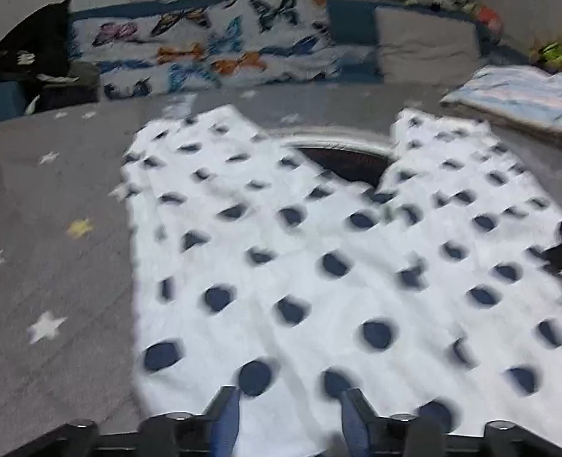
the surface at (468, 280) depth from viewpoint	282 millimetres
the grey star-print bed cover near (5, 202) camera distance	365 millimetres
distance between the surface at (511, 263) and the grey star-print bed cover near (5, 202)	435 millimetres
